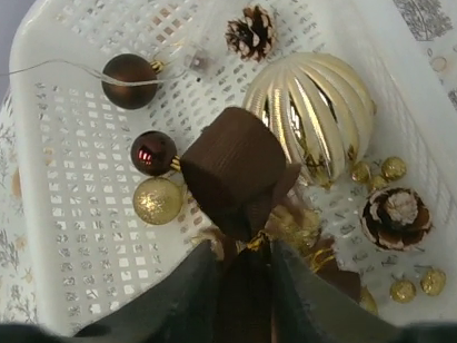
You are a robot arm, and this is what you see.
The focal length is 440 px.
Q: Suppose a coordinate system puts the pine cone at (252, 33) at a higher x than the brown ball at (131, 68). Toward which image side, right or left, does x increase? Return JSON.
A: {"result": "right"}
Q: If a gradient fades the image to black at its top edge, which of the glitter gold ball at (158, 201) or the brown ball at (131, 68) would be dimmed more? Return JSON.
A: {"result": "the brown ball"}
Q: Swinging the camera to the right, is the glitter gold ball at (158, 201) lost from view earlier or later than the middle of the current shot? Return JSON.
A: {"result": "earlier"}
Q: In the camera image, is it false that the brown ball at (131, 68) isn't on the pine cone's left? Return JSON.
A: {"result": "yes"}
